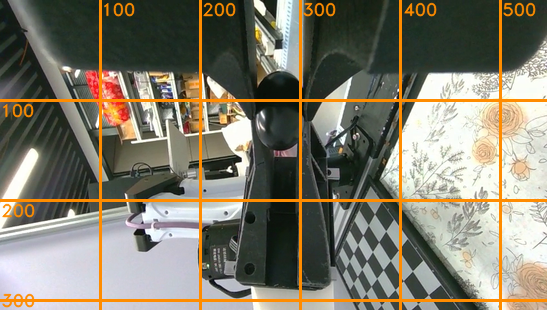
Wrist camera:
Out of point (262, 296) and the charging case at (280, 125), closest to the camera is the charging case at (280, 125).
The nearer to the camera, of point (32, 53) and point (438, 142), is point (438, 142).
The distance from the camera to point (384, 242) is 47.9 cm.
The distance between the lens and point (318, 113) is 68.4 cm.
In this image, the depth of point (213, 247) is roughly 28.2 cm.
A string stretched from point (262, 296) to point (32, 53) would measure 472.3 cm.
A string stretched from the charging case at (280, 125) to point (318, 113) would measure 57.4 cm.
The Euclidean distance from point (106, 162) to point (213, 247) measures 495.4 cm.
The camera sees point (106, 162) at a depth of 447.9 cm.
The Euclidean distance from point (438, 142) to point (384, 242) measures 20.7 cm.
